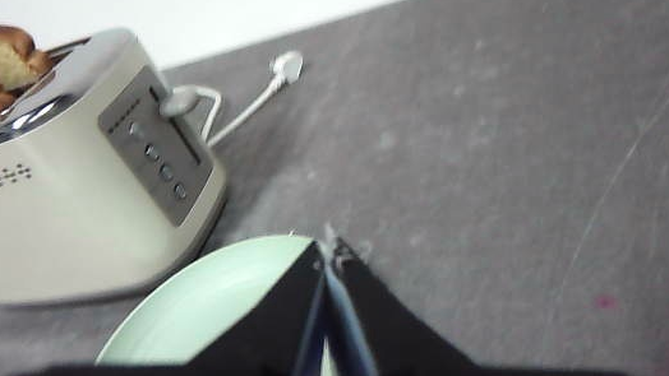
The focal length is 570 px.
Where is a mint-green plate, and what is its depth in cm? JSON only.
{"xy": [194, 307], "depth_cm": 41.4}
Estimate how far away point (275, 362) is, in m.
0.08
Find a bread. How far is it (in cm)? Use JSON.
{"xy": [4, 50], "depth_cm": 44.9}
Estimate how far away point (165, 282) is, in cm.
46.5
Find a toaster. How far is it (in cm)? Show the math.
Pixel: (75, 195)
Endpoints: (7, 110), (124, 292)
Span in pixels = √((124 - 7)² + (292 - 110)²) = 216 px
Physical span ≈ 16.6 cm
Depth = focal length · physical span / span in pixels = 570 · 16.6 / 216 = 43.8 cm
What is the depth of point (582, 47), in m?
0.51
